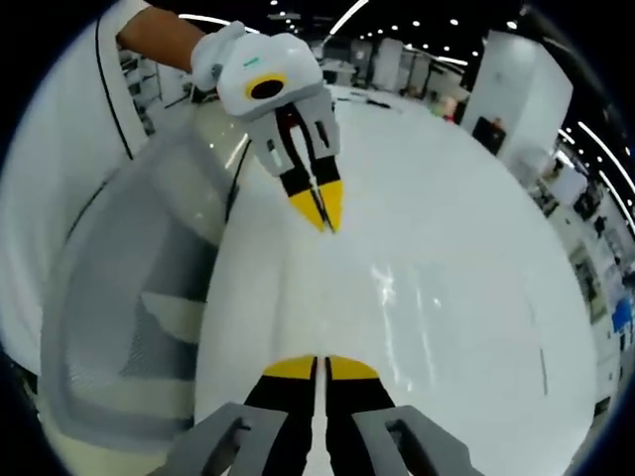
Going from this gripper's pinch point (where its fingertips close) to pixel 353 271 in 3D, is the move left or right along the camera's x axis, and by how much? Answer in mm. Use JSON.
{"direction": "right", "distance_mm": 35}

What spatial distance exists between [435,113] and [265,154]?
1.49m

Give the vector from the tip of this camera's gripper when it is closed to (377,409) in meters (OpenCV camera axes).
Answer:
(0.010, 0.001, -0.071)

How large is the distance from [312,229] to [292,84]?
0.22 metres

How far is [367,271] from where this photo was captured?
27.7 cm

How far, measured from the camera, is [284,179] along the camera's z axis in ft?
0.58

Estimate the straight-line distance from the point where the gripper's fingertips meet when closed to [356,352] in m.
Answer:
0.11

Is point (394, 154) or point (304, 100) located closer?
point (304, 100)

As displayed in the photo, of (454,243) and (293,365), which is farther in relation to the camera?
(454,243)

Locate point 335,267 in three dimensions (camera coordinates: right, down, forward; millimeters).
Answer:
(22, 21, 276)

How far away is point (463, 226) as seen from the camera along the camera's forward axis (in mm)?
358

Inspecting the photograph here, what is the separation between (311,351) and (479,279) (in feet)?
0.99

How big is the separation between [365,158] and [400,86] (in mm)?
4897

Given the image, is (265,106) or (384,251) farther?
(384,251)

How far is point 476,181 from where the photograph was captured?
0.50m

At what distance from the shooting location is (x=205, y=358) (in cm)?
18.9

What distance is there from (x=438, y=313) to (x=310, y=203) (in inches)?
8.74

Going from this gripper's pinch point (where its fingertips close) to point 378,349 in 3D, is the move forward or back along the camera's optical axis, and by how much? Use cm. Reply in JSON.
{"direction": "forward", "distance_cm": 8.7}

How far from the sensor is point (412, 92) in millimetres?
3404

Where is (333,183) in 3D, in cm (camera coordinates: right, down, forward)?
(1.3, -5.8, 17.5)

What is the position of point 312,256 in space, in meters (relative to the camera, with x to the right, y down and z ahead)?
(-0.009, 0.007, 0.283)

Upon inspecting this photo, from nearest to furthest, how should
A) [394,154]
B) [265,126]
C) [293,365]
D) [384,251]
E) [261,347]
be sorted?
[293,365]
[265,126]
[261,347]
[384,251]
[394,154]

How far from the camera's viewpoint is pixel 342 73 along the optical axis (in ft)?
10.76

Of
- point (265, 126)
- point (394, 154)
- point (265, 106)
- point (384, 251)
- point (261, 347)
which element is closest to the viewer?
point (265, 106)

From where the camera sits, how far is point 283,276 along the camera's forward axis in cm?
26.1

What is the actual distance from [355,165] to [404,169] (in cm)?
12.9

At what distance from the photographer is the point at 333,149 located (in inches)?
6.42
